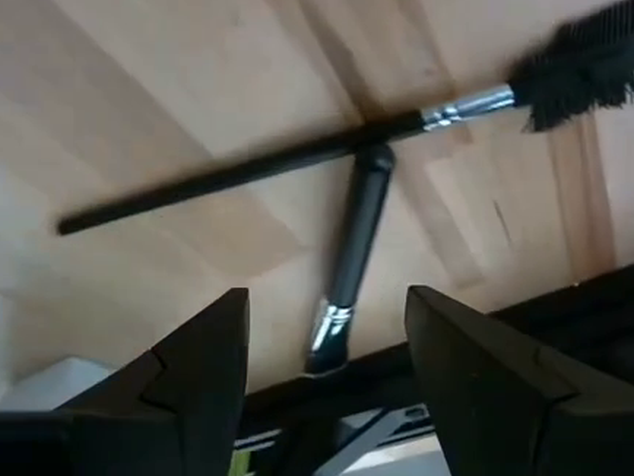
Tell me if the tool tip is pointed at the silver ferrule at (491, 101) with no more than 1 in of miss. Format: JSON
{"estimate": false}
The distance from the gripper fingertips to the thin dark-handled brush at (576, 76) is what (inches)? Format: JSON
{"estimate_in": 3}
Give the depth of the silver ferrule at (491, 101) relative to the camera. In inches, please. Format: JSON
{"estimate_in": 4}
